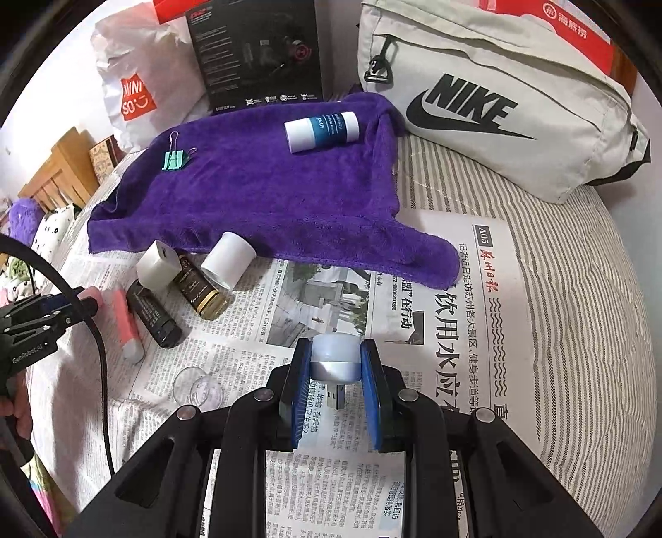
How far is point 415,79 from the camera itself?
20.1 cm

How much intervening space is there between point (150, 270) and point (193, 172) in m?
0.168

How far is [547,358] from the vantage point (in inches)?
5.14

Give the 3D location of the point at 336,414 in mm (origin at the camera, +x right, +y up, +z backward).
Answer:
(0, -73, -127)

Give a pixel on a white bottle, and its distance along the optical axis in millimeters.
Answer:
(229,260), 159 millimeters

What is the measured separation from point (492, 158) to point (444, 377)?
233 millimetres

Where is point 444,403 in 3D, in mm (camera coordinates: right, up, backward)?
(62, -69, -124)

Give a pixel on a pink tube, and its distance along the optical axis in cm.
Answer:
(125, 323), 15.0 cm

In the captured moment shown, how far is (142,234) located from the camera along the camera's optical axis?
0.182m

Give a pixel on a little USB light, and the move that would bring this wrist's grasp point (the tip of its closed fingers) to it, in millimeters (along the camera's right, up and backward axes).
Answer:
[334,358], offset (-2, 4, 26)

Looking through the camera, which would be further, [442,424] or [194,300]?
[194,300]

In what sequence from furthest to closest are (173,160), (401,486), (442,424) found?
(173,160) → (401,486) → (442,424)

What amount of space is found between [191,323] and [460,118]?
31.2cm

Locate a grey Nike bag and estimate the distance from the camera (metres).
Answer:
[496, 103], 0.167 metres

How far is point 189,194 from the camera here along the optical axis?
233 millimetres

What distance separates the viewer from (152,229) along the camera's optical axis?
0.175 meters

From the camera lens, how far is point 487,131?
0.638 ft

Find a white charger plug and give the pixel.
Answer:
[156,265]

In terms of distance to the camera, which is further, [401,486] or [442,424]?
[401,486]

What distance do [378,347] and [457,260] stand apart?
0.246 ft

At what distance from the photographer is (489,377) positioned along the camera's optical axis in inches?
5.04

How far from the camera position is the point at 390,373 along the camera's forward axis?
9.1 cm
